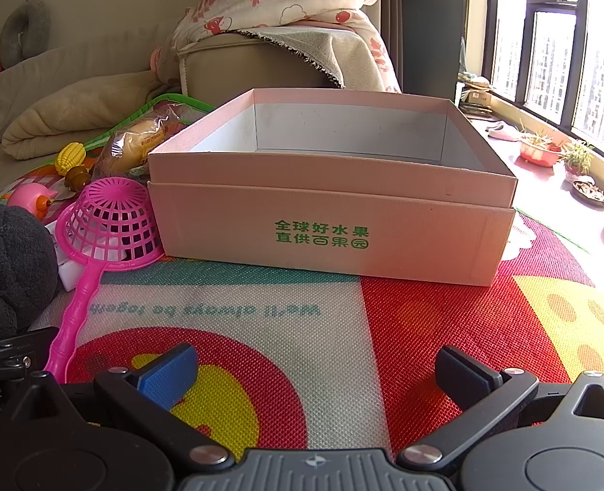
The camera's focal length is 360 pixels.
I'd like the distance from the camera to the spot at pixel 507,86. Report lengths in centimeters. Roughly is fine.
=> 276 cm
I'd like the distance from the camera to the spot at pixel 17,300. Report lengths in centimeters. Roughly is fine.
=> 14 cm
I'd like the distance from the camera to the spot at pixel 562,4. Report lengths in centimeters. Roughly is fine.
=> 162 cm
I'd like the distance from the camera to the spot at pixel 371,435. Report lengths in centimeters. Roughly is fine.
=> 12 cm
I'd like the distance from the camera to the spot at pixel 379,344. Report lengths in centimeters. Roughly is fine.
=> 16 cm
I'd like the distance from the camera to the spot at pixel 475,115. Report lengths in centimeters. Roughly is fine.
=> 273 cm
